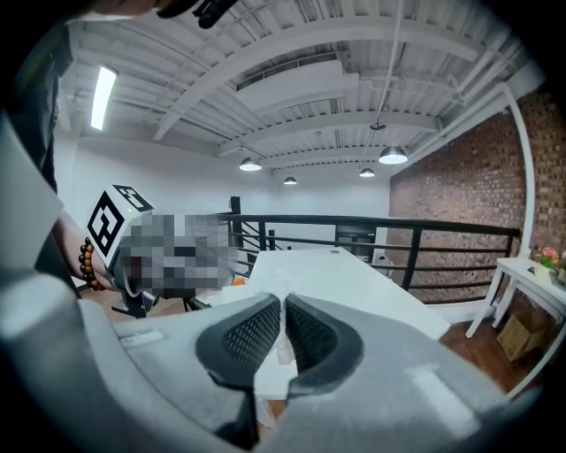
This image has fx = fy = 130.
Operator: Hey, which is nearer the camera, the spot at pixel (x=245, y=126) or the spot at pixel (x=244, y=186)?
Robot: the spot at pixel (x=245, y=126)
Operator: Please report the distance between the lens and the spot at pixel (x=317, y=210). Roughly is fine. Write numbers in words.
Robot: six hundred nine centimetres
Operator: How far does the spot at pixel (x=288, y=170) lie from the point of view of this shot? Roughly is fine. Write numbers in words.
Robot: six hundred twenty-one centimetres
Operator: which of the spot at pixel (x=301, y=207) and the spot at pixel (x=353, y=153) does the camera see from farther away
Robot: the spot at pixel (x=301, y=207)
